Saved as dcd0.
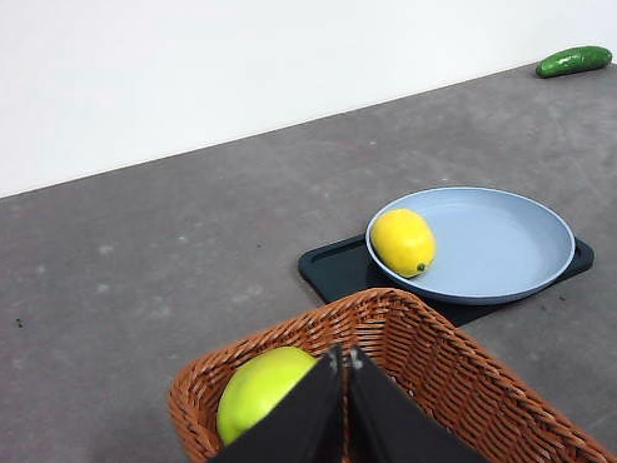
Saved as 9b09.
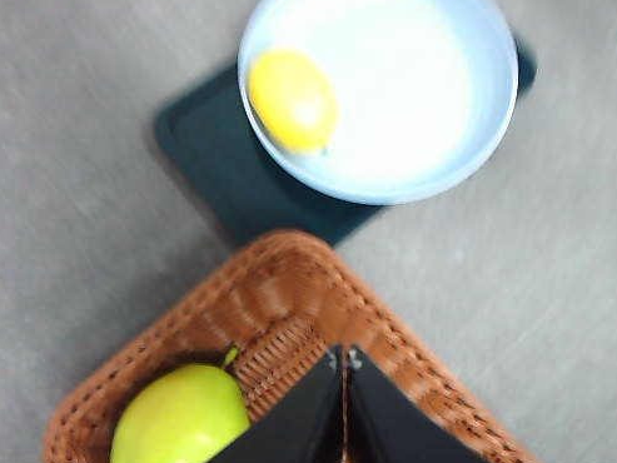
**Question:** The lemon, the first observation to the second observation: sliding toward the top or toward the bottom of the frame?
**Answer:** Toward the top.

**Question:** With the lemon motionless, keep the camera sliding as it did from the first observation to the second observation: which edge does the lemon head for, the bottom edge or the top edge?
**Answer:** The top edge.

